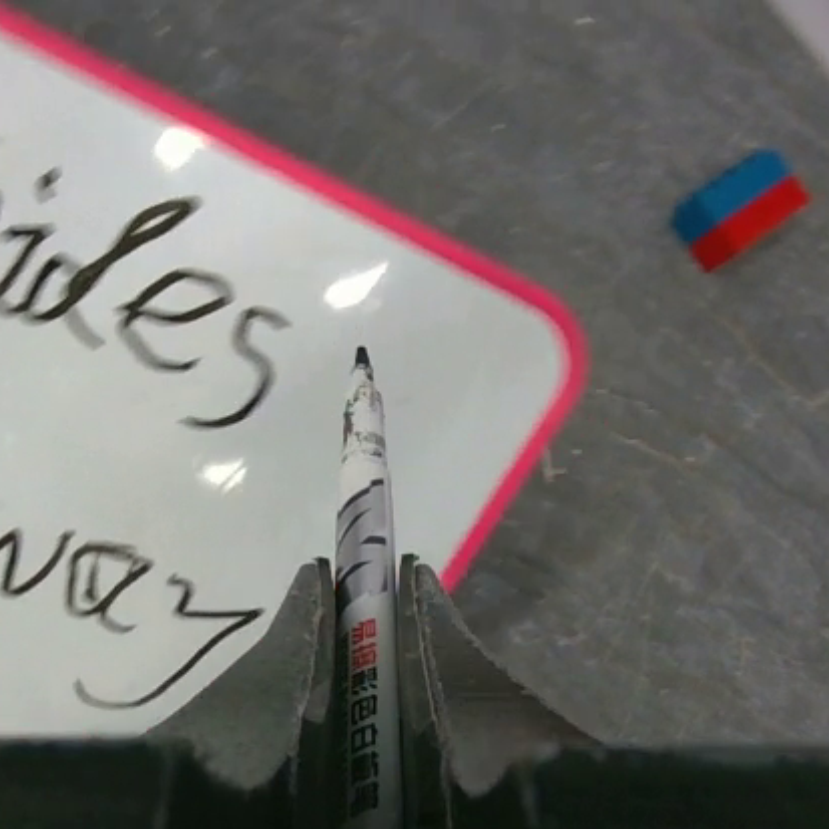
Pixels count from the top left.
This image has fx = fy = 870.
Operator: The small blue-and-red block, length end to end? Measure in metres. No need to be exact.
Robot: 0.07 meters
Operator: teleop here, will the small blue-and-red block fit between the pads at 0.02 meters open?
Robot: No
Operator: Now determine: the small blue-and-red block or the marker, which is farther from the camera?
Robot: The small blue-and-red block
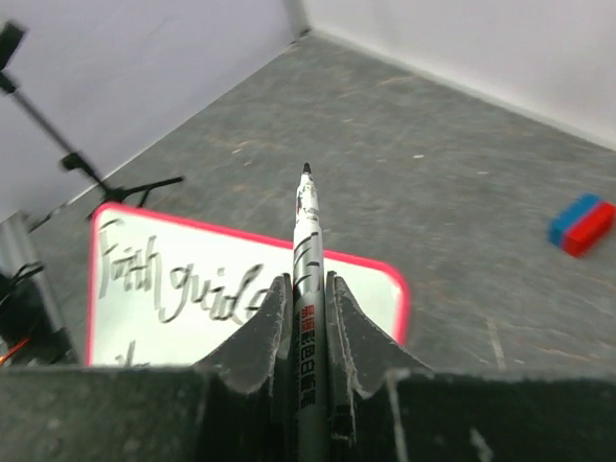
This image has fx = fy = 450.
Operator: Now determine: the small blue-and-red block or the marker near (312, 296), which is farther from the camera?
Robot: The small blue-and-red block
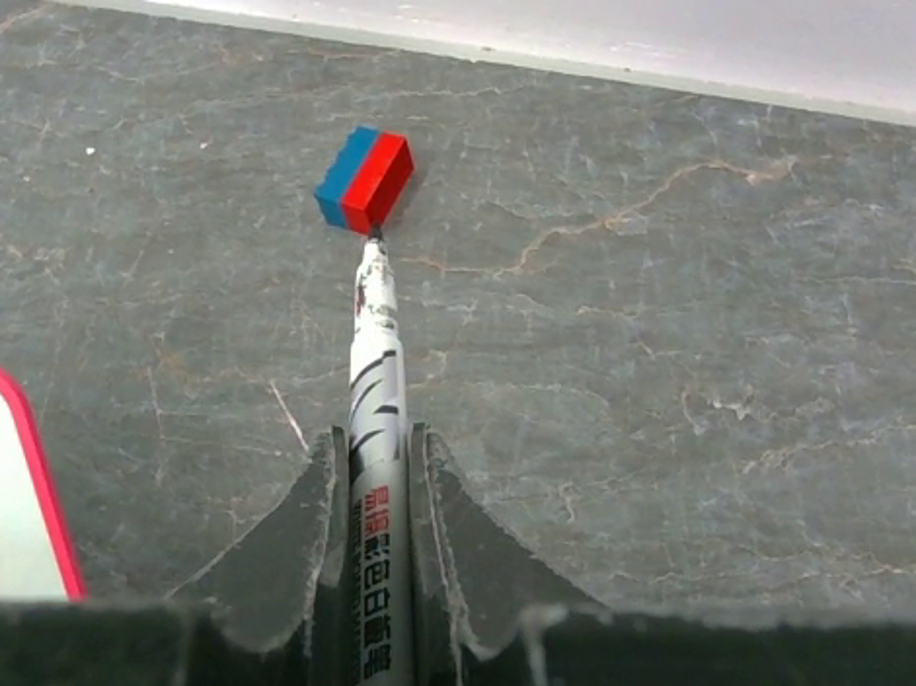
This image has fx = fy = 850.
Operator: Now determine: the small blue-and-red block or the marker near (384, 513), which is farther from the camera?
Robot: The small blue-and-red block
